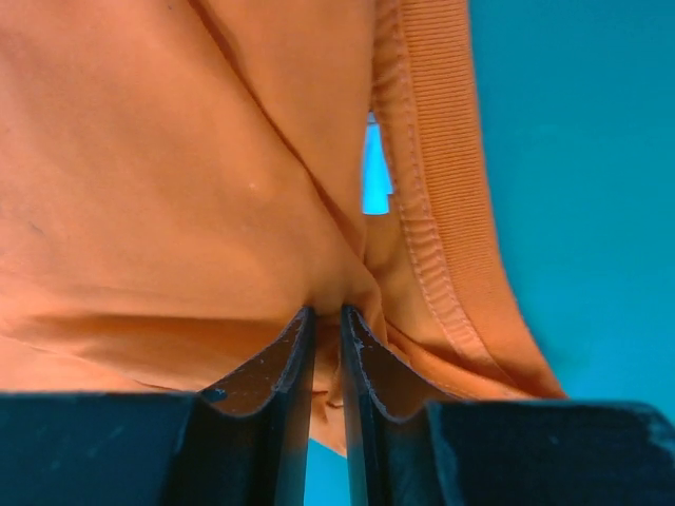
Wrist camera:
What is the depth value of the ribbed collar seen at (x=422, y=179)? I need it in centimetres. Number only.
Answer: 12.3
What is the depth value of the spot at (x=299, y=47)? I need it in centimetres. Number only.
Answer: 10.7
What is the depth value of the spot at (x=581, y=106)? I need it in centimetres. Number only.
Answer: 10.8
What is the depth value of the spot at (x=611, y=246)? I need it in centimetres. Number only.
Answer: 12.8
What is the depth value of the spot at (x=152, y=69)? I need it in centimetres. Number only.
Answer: 11.2
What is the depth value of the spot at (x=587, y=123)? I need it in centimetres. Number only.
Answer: 11.0
